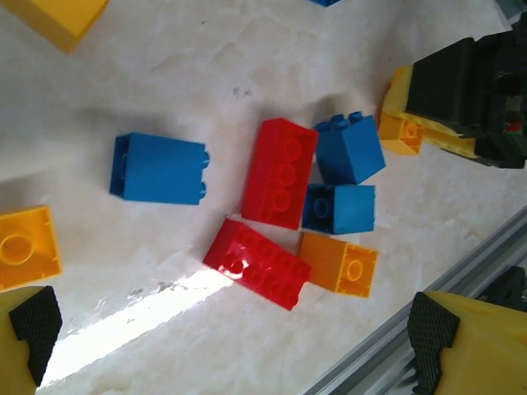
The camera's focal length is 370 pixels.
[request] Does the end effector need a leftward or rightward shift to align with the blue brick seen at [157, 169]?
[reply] left
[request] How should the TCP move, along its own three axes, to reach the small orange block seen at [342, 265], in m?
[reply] 0.067 m right, then 0.079 m down, then 0.110 m forward
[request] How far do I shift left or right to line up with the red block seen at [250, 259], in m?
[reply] 0.010 m right
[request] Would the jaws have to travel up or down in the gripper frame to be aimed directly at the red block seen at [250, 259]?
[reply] down
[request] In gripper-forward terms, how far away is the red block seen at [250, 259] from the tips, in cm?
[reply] about 10.4 cm
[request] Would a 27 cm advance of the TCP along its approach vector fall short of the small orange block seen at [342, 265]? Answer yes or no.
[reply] no
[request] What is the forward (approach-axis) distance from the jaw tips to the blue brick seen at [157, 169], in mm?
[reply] about 89 mm
